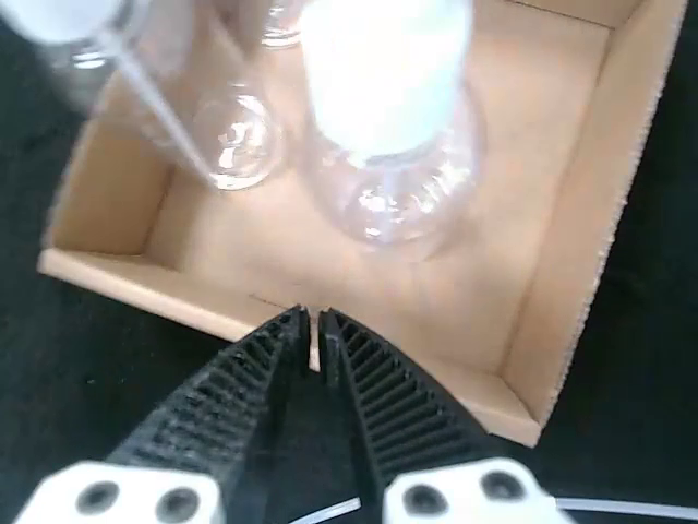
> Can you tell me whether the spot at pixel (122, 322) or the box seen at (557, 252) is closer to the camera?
The box seen at (557, 252).
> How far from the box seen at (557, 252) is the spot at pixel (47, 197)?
~204 mm.
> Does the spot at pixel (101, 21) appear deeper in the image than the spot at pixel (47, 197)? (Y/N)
N.
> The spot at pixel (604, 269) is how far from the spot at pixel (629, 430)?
~58 mm.
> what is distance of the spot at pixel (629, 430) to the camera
~176 mm.
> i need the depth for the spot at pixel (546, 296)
~164 mm.
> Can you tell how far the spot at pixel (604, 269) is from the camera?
~180 mm.
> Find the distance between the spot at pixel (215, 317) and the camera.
~142 mm.
